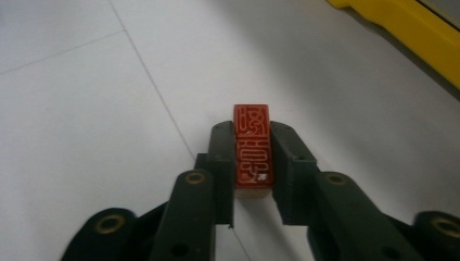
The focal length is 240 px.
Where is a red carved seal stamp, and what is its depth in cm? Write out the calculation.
Location: (251, 151)
Endpoints: (251, 105), (254, 190)
Apparent size = sqrt((254 - 251)^2 + (190 - 105)^2) = 85 px
Real size: about 3.4 cm
Distance = focal length * real size / apparent size = 240 * 3.4 / 85 = 9.6 cm
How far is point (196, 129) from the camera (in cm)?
12.1
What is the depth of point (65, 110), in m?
0.123
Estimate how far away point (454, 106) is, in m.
0.130
